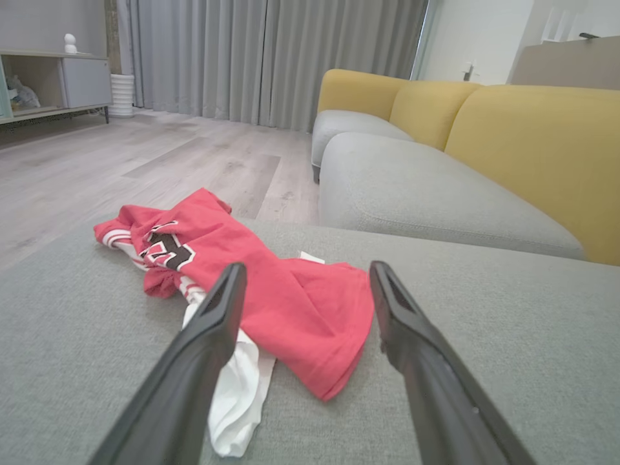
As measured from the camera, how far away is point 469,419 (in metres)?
0.056

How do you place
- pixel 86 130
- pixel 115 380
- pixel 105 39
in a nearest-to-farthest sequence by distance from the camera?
pixel 115 380 → pixel 86 130 → pixel 105 39

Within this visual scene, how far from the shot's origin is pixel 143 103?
136.57 inches

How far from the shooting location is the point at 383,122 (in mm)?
2252

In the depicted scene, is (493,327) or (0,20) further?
(0,20)

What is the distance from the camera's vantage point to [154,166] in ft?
5.807

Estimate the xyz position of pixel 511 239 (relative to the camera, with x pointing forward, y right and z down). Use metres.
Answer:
(0.657, 0.421, 0.016)

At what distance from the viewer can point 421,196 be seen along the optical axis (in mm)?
731

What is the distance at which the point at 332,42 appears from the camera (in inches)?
128.55

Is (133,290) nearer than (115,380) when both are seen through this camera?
No

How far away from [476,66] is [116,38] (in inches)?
111.47

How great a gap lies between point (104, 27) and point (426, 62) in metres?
2.810

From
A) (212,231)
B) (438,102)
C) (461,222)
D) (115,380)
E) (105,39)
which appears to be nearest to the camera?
(115,380)

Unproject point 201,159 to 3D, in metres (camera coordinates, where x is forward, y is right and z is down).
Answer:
(2.032, -0.695, -0.470)

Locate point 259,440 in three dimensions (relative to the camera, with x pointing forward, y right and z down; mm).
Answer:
(179, -30, 123)

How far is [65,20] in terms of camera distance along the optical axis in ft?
7.599

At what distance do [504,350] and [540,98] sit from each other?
111.0 cm

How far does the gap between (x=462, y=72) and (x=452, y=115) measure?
2.796 feet

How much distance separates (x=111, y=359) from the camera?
214 mm

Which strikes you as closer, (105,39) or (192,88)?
(105,39)

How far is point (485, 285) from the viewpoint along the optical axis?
359mm

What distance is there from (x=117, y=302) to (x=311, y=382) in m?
0.182

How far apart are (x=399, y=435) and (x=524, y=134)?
1.162 metres
